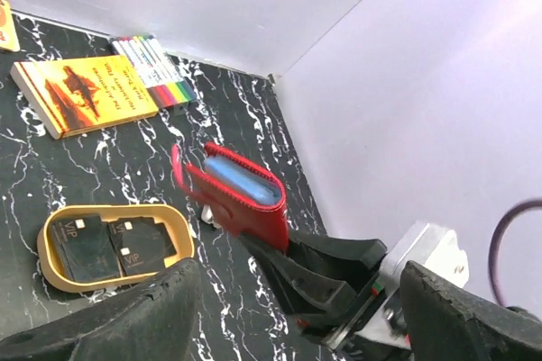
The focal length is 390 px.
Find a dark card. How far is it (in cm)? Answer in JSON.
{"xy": [79, 231], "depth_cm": 48.4}
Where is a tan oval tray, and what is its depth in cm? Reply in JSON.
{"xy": [161, 212], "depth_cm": 58.1}
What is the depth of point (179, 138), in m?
0.689
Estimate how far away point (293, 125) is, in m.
0.969
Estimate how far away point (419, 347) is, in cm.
12.6
